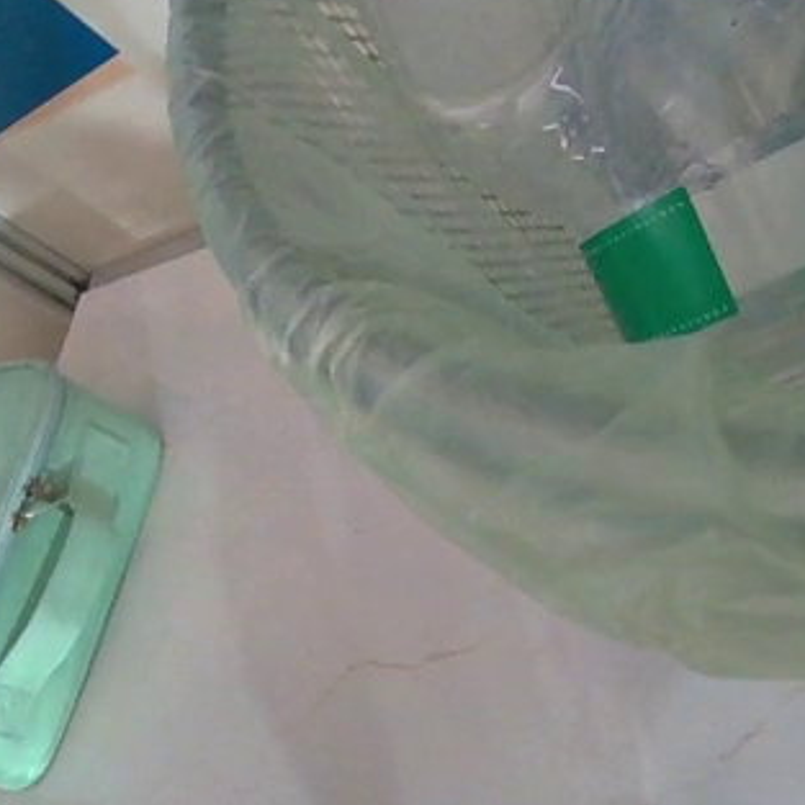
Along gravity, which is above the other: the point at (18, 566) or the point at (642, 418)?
It's the point at (642, 418).
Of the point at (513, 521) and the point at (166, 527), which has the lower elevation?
The point at (166, 527) is lower.
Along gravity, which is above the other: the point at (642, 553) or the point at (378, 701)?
The point at (642, 553) is higher.
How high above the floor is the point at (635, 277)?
It's 0.226 m up.
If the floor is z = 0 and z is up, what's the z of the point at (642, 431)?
It's 0.282 m up.
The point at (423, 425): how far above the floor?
It's 0.281 m up.
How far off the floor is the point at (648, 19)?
Its height is 0.213 m.
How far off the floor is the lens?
It's 0.333 m up.
